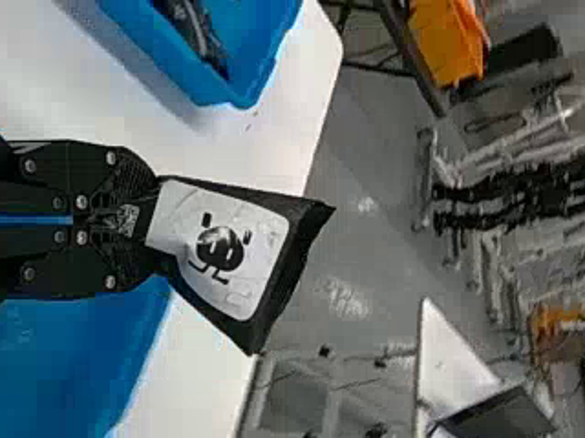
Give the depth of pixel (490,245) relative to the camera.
4.30 m or so.
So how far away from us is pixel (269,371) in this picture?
Close to 1.44 m.
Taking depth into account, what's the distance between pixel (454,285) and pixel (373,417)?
About 1.74 m apart.
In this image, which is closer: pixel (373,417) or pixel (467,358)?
Going with pixel (467,358).
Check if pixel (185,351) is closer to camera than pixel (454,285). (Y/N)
Y
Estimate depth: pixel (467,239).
I'd say 3.88 m.
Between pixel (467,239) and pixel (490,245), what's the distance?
Around 0.61 m, point to point.
